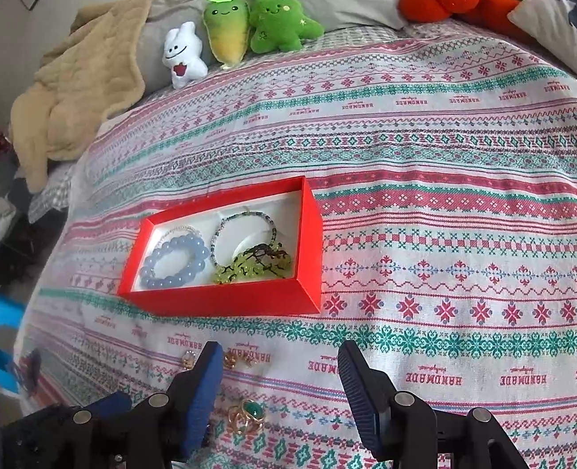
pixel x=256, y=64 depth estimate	43.3 centimetres
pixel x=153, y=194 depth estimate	35.0 centimetres
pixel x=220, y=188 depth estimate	30.9 centimetres
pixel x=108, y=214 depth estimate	39.7 centimetres
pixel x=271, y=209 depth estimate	22.2 centimetres
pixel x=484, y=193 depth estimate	19.5 centimetres
